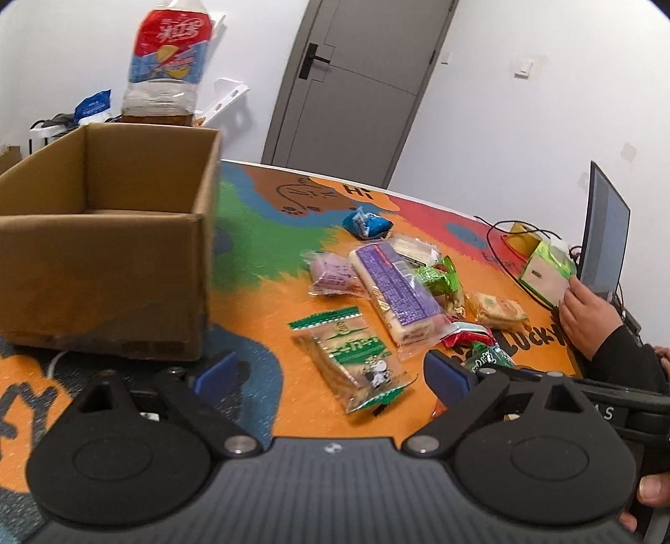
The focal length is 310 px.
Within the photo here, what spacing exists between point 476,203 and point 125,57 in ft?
6.76

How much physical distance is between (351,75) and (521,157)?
1.11 m

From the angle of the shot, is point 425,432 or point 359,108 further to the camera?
point 359,108

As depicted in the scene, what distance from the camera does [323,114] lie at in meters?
1.69

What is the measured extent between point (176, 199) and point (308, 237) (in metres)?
0.15

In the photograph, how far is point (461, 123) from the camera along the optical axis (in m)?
1.35

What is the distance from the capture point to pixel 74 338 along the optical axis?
5.11 inches

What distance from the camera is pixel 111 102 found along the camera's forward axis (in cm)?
128.4

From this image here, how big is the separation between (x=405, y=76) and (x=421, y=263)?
5.936 feet

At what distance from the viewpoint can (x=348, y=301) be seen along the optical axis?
27.6 cm

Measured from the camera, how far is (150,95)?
11.57 inches

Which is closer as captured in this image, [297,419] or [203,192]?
[203,192]

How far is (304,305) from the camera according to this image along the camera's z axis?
10.05 inches

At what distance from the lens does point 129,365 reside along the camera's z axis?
0.515ft

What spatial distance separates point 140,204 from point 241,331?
188 millimetres

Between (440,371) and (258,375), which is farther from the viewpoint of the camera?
(258,375)

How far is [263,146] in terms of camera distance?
1734mm

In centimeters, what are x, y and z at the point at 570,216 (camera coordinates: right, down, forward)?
(78.7, -20.7, 79.6)

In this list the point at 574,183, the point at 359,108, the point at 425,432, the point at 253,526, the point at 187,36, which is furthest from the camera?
the point at 359,108

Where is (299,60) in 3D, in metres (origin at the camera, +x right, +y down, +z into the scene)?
(-0.186, -1.240, 1.446)

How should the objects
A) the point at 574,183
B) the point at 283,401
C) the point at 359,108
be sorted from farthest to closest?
the point at 359,108 > the point at 574,183 > the point at 283,401

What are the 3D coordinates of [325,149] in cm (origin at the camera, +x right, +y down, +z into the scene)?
(-4.1, -81.0, 182.7)

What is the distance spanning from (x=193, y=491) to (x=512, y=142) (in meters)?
1.39
